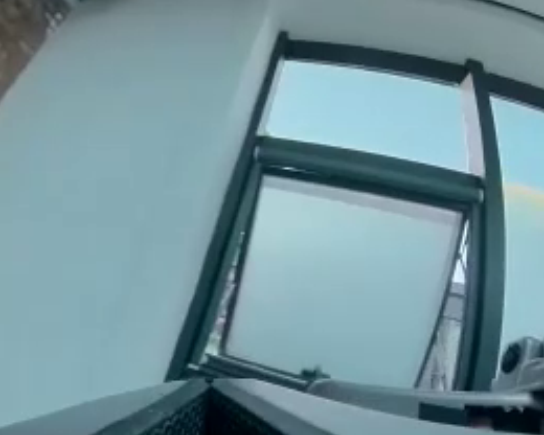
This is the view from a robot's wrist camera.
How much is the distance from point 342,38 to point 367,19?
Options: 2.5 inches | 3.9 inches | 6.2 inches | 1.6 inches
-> 6.2 inches
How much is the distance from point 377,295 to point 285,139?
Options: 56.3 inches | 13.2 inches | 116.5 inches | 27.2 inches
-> 27.2 inches
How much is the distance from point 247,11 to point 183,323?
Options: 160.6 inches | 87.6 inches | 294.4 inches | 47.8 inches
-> 47.8 inches
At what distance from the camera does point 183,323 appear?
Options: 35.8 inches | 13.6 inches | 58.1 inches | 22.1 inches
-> 35.8 inches
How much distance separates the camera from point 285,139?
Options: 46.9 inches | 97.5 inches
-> 46.9 inches
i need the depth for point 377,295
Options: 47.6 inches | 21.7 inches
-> 47.6 inches
